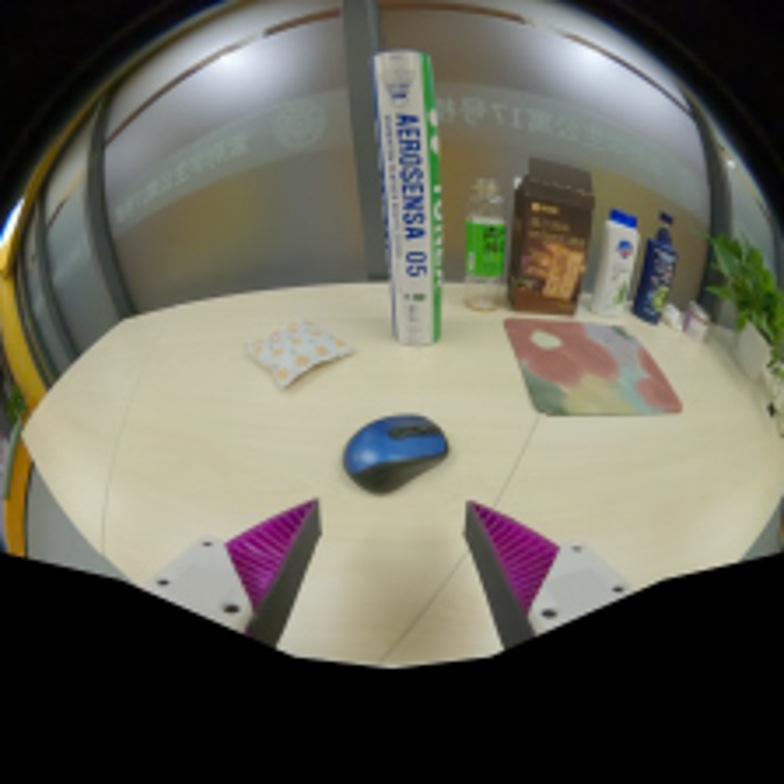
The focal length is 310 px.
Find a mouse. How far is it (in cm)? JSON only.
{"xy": [386, 453], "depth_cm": 23.8}
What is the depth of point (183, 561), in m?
0.075
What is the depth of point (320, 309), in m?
0.505
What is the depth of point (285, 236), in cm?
61.5
